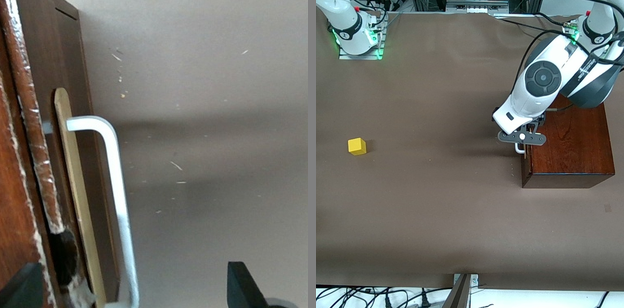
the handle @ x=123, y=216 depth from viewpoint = 23.1cm.
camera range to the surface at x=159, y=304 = 44.4cm.
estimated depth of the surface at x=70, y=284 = 19.7cm.
